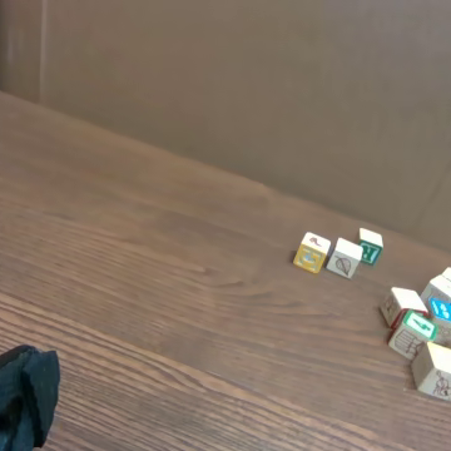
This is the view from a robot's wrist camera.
Starting at the butterfly cube @ <345, 258> in the picture, which horizontal direction leads away from the blue-faced cube @ <445, 315>, left or right?
Answer:
left
Which side of the blue-faced cube @ <445, 315> is the midpoint between the butterfly cube @ <345, 258> and the blue-faced cube @ <445, 315>, left or right?
Answer:
left
If this photo were cropped to just its right half, would most of the yellow-faced cube @ <313, 249> survive the crop?
Answer:
yes
